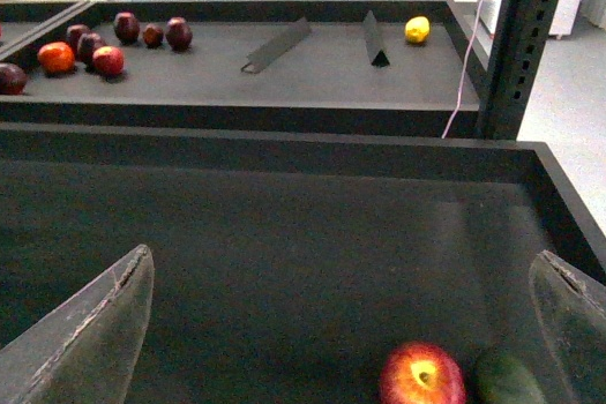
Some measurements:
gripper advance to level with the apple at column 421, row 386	18.7 centimeters
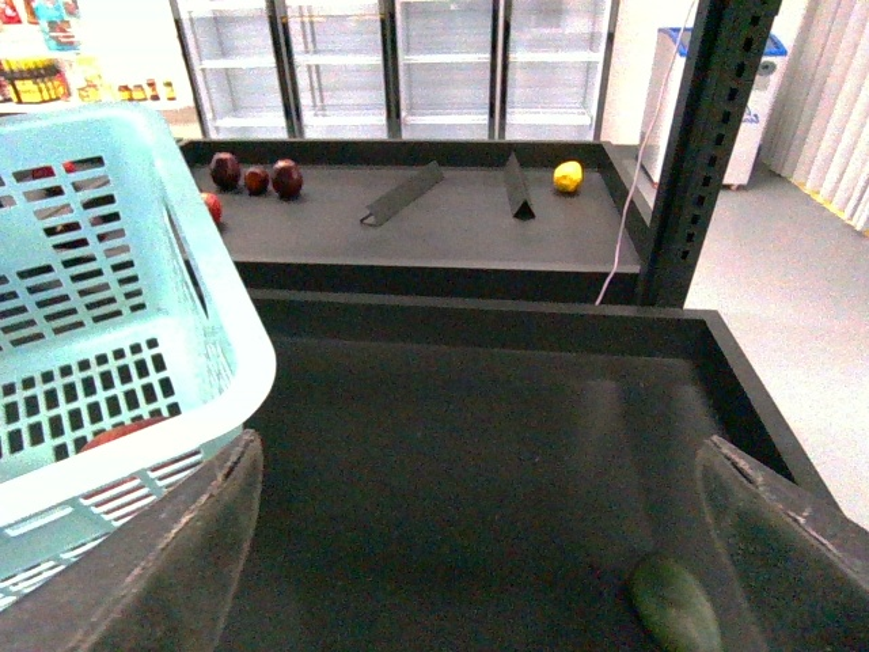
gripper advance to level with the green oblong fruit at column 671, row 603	18.8 centimeters
